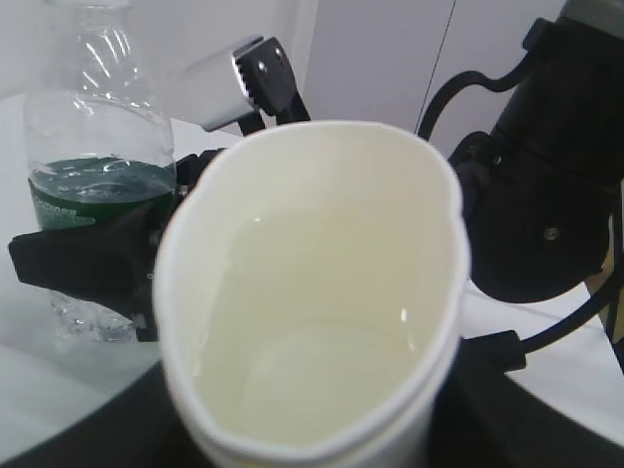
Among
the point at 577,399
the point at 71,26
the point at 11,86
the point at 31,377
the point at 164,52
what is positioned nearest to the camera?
the point at 71,26

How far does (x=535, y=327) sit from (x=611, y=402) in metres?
0.06

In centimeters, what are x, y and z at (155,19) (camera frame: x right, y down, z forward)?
(-23.2, -31.8, 71.8)

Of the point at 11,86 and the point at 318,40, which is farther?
the point at 318,40

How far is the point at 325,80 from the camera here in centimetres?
158.5

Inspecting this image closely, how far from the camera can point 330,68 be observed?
1.57 m

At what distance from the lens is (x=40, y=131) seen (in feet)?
0.62

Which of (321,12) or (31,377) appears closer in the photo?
(31,377)

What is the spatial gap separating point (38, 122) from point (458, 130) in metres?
1.43

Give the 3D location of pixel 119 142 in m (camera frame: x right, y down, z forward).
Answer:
(-0.077, -0.037, 0.195)

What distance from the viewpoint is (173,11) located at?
75.4cm

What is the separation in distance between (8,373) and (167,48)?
2.144 feet

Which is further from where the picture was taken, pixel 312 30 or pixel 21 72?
pixel 312 30

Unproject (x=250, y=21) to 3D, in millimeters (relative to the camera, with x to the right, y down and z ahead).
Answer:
(-137, -473, 1075)

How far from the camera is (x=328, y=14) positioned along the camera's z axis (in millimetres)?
1518

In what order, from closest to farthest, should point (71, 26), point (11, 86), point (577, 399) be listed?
1. point (71, 26)
2. point (577, 399)
3. point (11, 86)

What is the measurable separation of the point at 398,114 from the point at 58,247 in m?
1.52

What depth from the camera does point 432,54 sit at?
1.52m

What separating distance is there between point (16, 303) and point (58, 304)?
0.074ft

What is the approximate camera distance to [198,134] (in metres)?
0.51

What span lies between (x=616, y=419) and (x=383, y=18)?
1449mm

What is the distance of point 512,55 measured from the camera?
1.44 metres

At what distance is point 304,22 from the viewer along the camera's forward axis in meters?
1.45
